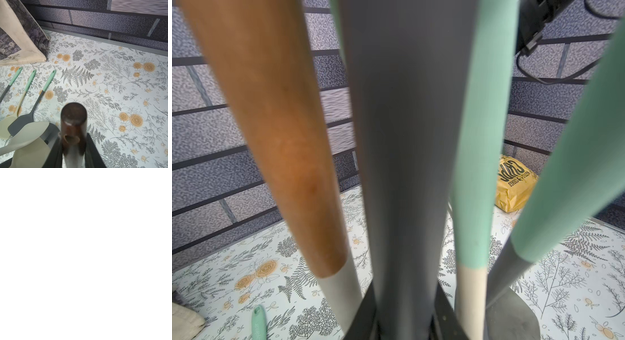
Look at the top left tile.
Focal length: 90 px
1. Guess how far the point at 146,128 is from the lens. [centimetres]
I'd estimate 34.6 centimetres.
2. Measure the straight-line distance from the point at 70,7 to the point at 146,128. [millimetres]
I'd say 550 millimetres.
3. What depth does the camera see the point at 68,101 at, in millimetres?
It's 406 millimetres away.
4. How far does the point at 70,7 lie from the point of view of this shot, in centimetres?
Estimated at 43.1 centimetres.
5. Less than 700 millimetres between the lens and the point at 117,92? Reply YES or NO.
YES.
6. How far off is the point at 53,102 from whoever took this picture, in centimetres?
It's 41.3 centimetres away.
